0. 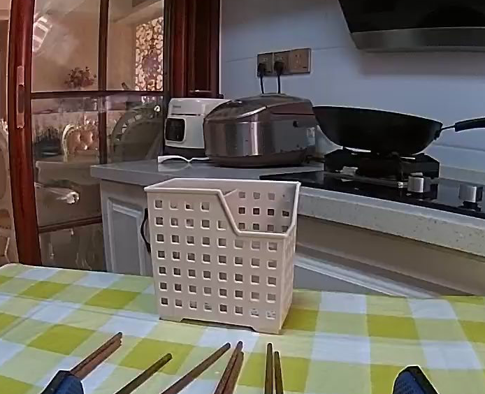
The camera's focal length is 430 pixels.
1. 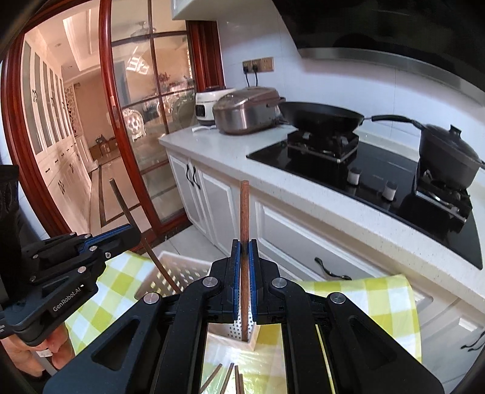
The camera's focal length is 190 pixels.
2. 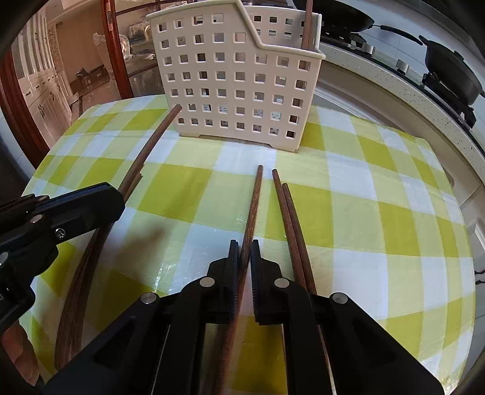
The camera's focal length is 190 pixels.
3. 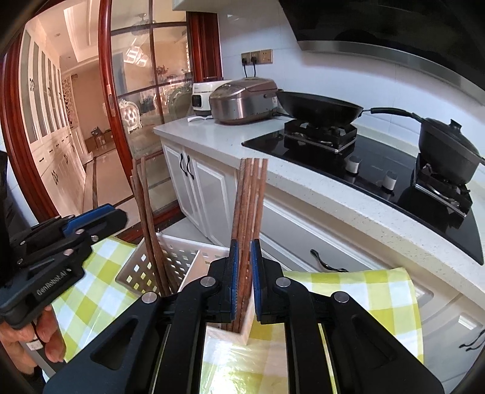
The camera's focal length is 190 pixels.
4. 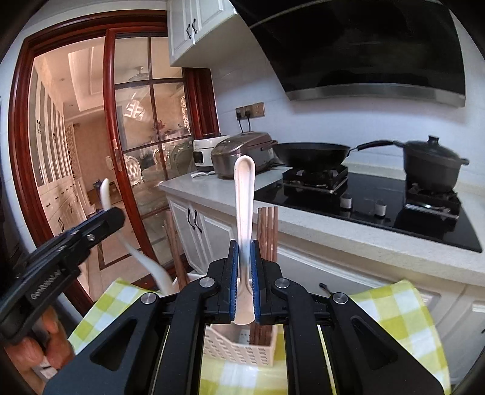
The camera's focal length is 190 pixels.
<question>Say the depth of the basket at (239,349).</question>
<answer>7.2 inches</answer>
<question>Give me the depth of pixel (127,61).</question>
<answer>35.1 inches</answer>
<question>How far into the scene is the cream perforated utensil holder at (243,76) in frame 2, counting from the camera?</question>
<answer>5.2 inches</answer>
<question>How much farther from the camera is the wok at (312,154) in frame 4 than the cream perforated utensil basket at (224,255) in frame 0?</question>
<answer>5.2 inches</answer>
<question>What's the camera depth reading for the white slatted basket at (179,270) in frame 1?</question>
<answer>9.7 inches</answer>
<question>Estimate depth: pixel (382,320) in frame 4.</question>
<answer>8.9 inches</answer>
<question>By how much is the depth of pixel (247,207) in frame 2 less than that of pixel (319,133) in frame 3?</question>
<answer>15.2 inches</answer>
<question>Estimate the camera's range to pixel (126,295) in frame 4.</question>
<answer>15.2 inches</answer>
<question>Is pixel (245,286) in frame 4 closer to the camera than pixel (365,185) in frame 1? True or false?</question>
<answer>true</answer>
